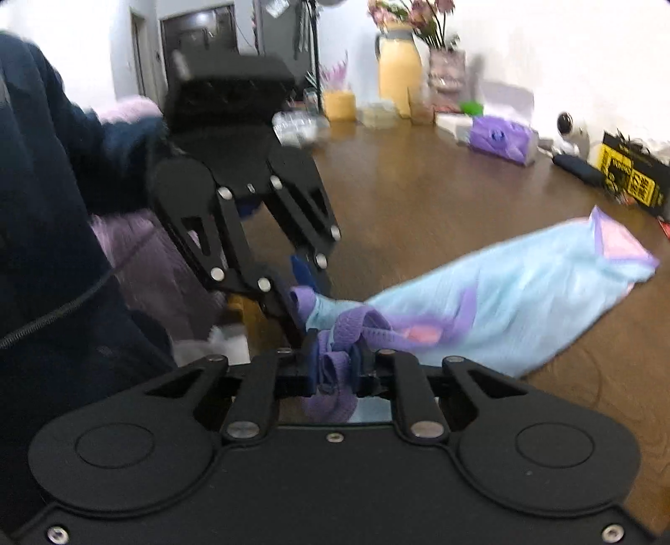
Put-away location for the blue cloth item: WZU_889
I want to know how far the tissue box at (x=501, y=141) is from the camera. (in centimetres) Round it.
52 cm
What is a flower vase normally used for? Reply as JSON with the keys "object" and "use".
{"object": "flower vase", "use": "holding and displaying flowers"}
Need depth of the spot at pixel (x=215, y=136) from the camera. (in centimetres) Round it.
18 cm
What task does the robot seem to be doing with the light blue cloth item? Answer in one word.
Folding
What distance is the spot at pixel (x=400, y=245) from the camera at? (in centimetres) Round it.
31 cm
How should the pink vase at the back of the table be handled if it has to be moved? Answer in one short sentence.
Hold it upright with a firm, gentle grip so it doesn't tip over or break.
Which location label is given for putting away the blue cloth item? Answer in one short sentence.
The blue cloth item should go to WZU_889.
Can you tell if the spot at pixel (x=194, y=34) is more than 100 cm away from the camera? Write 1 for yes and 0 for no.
1
